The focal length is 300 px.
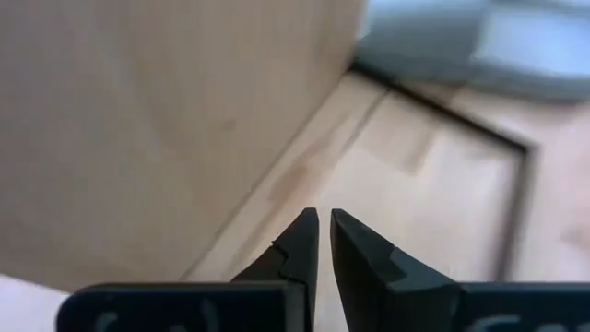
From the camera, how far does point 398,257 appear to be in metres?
0.068

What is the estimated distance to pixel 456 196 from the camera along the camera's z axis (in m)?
0.175

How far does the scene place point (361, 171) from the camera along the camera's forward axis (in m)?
0.178

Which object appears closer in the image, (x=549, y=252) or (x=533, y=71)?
(x=549, y=252)

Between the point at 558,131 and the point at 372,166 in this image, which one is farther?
the point at 558,131

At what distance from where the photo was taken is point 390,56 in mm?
220

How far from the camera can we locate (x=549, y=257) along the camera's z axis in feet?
0.527

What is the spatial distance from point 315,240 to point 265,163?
94 mm

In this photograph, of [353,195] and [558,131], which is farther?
[558,131]

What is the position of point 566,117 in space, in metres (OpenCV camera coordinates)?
(0.199, -0.038, 0.218)

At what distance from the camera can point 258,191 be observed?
0.167 m

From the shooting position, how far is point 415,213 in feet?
0.549

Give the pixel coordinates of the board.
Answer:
(139, 121)

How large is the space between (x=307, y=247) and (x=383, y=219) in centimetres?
10.1

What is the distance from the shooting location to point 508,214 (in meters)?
0.172

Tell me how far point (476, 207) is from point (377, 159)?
0.063 meters

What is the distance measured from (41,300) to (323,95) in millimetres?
183

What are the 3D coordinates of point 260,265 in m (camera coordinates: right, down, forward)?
(-0.008, 0.021, 0.065)
